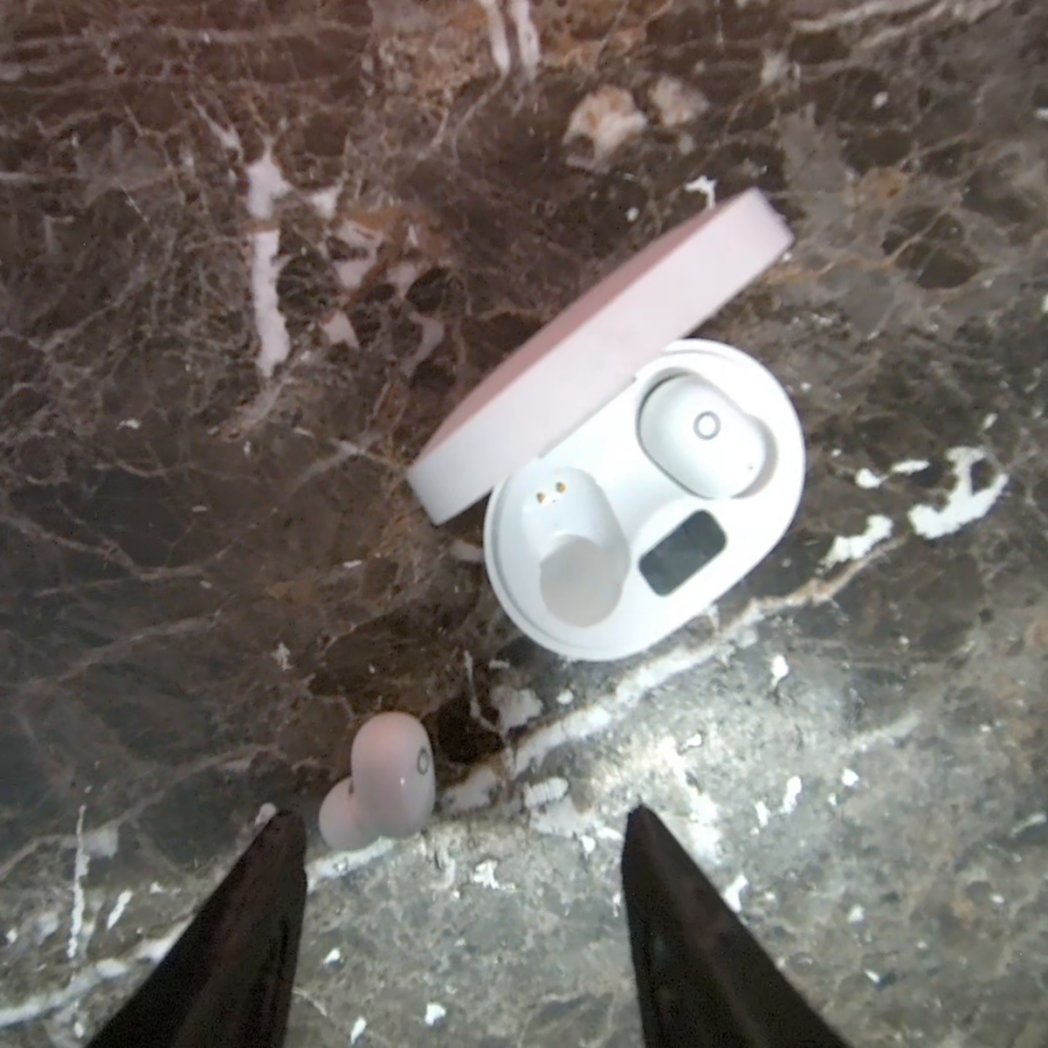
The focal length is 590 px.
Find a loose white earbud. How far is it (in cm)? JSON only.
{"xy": [379, 780], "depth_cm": 10.9}
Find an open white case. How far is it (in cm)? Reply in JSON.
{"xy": [643, 625], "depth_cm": 10.3}
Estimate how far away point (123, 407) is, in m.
0.117
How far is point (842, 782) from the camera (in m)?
0.124
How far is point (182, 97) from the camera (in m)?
0.114
